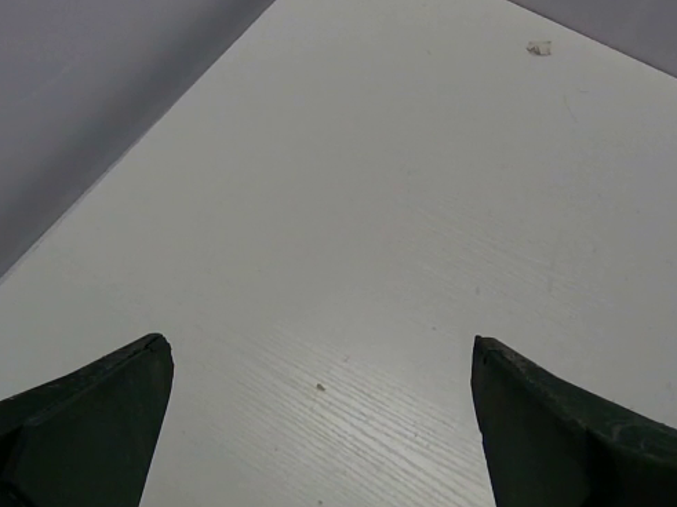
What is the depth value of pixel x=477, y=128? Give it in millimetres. 530 millimetres
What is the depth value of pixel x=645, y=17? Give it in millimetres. 568 millimetres
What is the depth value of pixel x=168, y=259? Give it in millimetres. 434 millimetres
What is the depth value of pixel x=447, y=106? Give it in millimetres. 540 millimetres
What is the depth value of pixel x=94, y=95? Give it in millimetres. 471 millimetres
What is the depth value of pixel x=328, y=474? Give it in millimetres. 367 millimetres
